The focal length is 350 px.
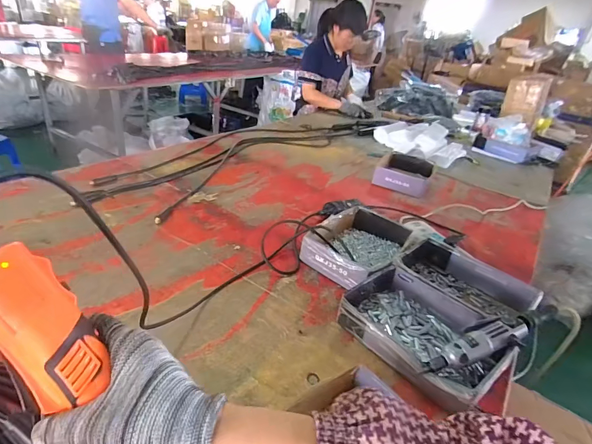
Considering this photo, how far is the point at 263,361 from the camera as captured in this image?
0.560 metres

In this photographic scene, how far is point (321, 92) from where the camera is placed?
2.422m

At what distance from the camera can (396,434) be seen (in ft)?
0.713

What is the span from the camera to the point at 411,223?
102.0 centimetres

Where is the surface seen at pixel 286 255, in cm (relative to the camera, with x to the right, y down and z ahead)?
(-2.6, 8.1, 83.9)

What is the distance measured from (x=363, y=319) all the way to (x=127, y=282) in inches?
17.55

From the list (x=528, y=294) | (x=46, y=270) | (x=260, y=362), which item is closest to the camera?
(x=46, y=270)

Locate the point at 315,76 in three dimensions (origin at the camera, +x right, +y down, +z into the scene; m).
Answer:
(0.118, -0.962, 2.353)

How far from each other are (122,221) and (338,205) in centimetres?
56.9

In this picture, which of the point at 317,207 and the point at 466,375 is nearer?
the point at 466,375

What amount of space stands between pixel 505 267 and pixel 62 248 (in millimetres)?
1098

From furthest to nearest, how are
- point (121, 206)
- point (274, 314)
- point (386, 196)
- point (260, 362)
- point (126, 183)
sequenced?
point (386, 196) > point (126, 183) > point (121, 206) > point (274, 314) > point (260, 362)

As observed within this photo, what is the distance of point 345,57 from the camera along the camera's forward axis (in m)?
2.513

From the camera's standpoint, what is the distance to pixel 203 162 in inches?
48.79

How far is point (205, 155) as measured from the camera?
4.284 ft

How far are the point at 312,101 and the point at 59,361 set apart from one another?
2426mm

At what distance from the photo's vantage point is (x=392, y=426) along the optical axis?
22.1cm

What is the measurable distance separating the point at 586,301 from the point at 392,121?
151.5 cm

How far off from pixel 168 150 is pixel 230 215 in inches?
22.87

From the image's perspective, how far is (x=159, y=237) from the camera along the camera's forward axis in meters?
0.817

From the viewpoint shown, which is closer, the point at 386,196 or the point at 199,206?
the point at 199,206

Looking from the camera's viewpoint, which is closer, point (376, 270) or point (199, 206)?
point (376, 270)

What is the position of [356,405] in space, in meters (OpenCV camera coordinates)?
(0.043, 0.131, 0.253)
